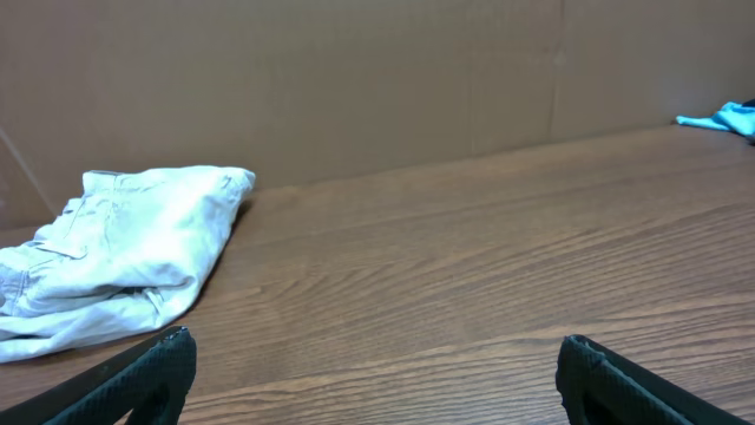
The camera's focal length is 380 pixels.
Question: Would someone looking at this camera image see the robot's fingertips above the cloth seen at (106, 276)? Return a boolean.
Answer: false

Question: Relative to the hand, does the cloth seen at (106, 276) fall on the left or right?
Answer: left

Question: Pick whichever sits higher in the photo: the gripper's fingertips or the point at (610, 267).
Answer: the point at (610, 267)

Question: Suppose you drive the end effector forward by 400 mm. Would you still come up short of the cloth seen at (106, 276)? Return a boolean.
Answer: false

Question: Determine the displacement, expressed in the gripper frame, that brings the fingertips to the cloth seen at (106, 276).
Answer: 253 mm to the left, 136 mm down, 220 mm forward

